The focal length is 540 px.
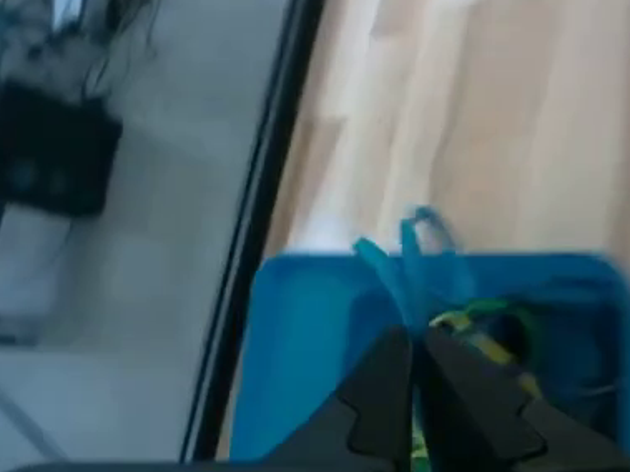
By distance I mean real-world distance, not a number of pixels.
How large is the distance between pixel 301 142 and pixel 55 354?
8.190ft

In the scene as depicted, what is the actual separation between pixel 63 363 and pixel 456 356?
2.660 metres

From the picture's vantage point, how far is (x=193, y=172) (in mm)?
2042

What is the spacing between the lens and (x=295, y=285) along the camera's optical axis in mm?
294

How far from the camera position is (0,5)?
3060 millimetres

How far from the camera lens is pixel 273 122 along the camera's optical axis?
0.391 meters

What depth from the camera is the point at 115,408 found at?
6.853 feet

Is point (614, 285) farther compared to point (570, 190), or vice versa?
point (570, 190)

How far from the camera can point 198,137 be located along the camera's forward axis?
207.4 cm

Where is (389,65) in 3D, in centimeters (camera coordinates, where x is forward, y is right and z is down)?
(34.5, 4.8, -10.9)

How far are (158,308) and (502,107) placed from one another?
189.5 centimetres

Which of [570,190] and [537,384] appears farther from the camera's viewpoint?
[570,190]

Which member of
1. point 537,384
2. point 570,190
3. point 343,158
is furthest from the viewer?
point 343,158

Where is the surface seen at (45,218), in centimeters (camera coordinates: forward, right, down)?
(280.9, -132.9, -8.4)

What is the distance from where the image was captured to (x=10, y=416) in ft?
8.921

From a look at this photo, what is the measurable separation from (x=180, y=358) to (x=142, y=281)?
1.353 ft

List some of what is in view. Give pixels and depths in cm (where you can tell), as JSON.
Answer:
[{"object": "thin teal rubber band", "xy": [408, 263]}, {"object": "bin", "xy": [331, 351], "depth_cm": 31.5}]

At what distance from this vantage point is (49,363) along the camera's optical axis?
2.541m
